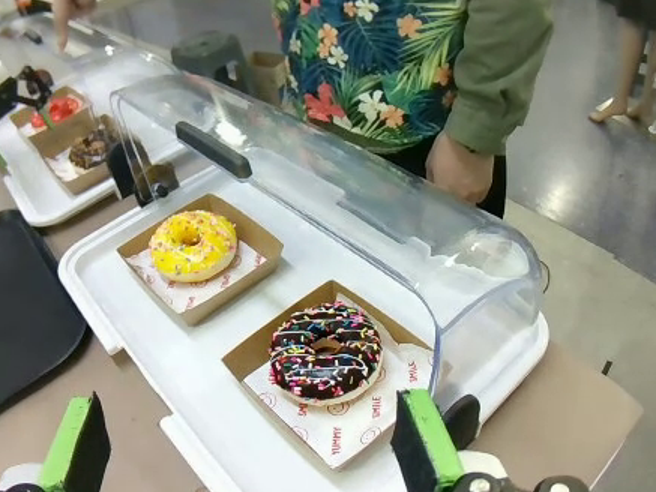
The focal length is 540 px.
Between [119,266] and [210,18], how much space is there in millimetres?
3324

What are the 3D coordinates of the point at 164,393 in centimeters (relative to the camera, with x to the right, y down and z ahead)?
(-13.9, 12.8, 44.2)

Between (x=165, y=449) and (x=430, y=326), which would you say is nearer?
(x=165, y=449)

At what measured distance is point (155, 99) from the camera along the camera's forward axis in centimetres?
48.8

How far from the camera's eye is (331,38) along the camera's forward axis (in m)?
0.67

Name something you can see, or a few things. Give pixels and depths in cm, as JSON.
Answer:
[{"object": "donut", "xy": [90, 149], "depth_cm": 74.5}]

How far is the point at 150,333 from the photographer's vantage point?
1.682 ft

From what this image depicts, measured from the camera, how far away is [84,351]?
50.5 centimetres

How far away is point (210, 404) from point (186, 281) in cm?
14.2

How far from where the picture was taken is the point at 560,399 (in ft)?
1.39

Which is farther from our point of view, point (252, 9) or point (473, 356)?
point (252, 9)

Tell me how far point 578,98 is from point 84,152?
7.844ft

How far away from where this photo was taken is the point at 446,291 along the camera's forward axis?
1.035ft

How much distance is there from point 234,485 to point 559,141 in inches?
85.40

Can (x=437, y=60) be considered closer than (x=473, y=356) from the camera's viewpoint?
No

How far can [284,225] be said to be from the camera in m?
0.61

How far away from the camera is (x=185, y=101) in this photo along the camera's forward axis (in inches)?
18.97

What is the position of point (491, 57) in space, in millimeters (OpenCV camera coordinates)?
(183, -205, 558)
